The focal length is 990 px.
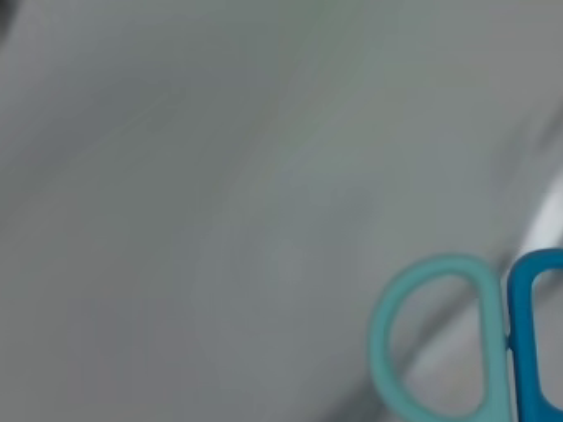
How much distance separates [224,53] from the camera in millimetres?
350

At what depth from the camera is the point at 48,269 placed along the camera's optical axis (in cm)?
33.6

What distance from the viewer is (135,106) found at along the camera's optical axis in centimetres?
35.0

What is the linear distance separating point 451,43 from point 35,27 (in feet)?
0.50

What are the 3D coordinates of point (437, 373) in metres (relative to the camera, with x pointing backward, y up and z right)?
(-0.292, -0.047, 0.045)

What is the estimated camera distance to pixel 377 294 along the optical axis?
1.021ft

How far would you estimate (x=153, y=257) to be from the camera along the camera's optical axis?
33.0cm

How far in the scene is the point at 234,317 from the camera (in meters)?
0.32

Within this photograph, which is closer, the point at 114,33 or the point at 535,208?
the point at 535,208

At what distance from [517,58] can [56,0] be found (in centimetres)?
17.0

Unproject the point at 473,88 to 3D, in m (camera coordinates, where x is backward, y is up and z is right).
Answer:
(-0.328, 0.041, 0.063)

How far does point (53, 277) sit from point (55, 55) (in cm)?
8.4

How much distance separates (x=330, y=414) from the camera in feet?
0.99

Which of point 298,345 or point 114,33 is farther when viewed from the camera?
point 114,33

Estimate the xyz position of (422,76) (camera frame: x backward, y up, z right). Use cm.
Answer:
(-33.2, 4.5, 4.7)

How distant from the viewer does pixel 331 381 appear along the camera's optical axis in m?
0.30

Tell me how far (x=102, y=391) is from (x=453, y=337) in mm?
111

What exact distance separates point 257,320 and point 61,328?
6.5 centimetres

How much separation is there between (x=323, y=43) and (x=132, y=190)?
0.08 metres

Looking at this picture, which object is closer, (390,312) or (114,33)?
(390,312)

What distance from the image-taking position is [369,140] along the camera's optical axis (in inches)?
12.95
